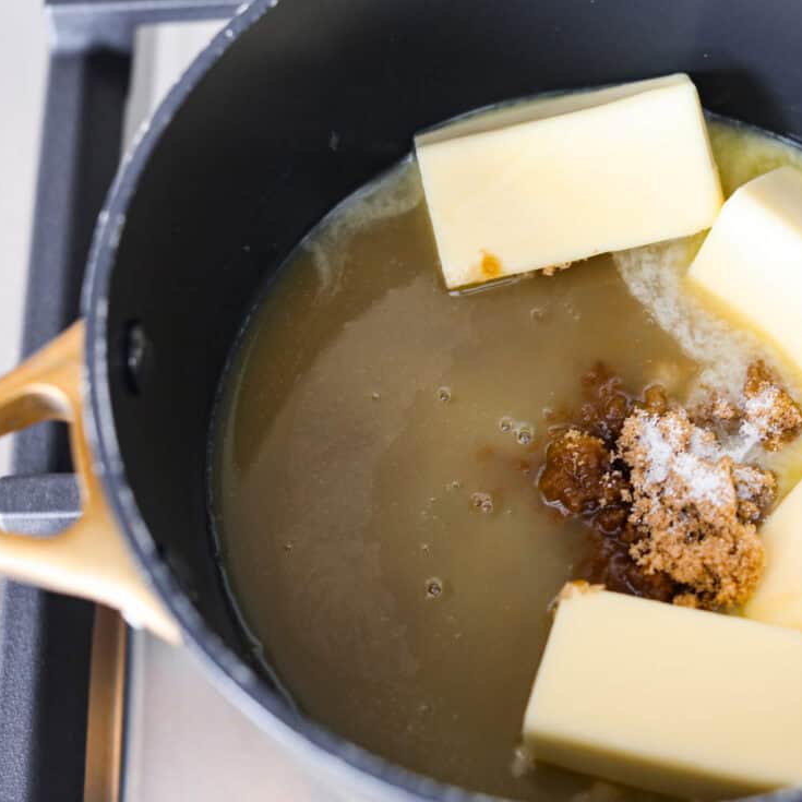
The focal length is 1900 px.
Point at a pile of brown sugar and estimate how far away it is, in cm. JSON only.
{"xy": [671, 488], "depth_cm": 39.3}
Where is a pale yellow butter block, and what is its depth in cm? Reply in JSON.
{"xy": [691, 697], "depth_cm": 36.1}
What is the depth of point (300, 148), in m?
0.416
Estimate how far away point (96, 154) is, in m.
0.419
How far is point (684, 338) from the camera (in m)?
0.420
